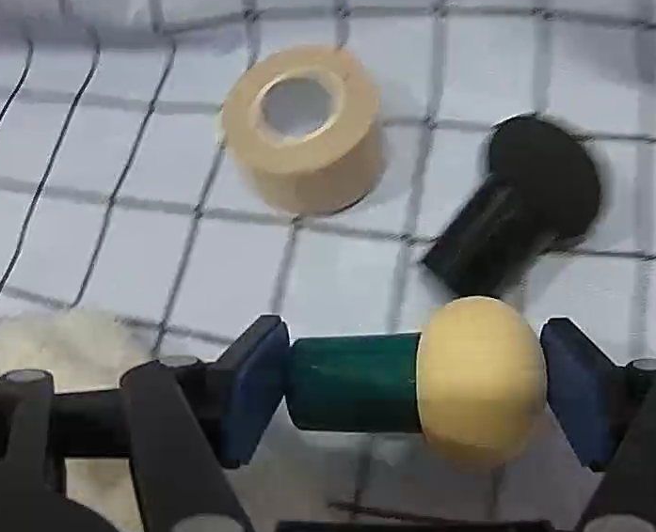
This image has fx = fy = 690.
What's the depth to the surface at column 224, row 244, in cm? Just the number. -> 22.1
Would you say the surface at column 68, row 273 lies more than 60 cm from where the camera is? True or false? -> False.
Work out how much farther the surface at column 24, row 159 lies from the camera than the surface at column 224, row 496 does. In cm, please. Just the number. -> 18.3
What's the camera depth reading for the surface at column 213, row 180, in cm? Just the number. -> 23.1
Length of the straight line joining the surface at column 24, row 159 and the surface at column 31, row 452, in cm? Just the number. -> 20.2
